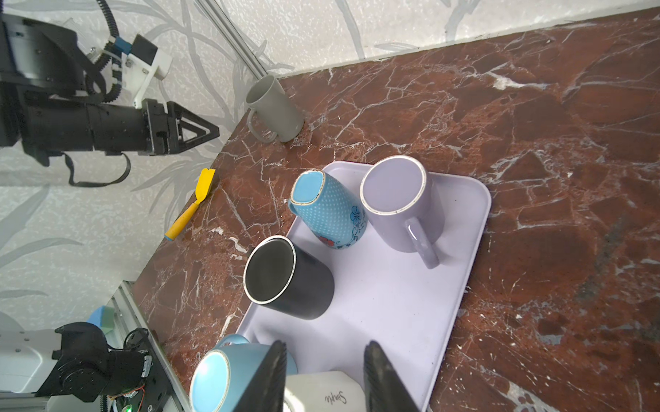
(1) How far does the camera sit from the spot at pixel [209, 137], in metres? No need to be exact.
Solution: Maybe 0.39 m.
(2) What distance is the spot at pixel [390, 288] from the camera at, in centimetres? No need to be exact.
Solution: It's 31 cm away.
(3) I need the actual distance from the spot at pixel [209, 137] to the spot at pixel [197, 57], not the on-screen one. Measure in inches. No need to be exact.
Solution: About 19 in.
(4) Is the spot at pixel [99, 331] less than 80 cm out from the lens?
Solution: yes
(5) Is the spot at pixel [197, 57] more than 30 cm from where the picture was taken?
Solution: yes
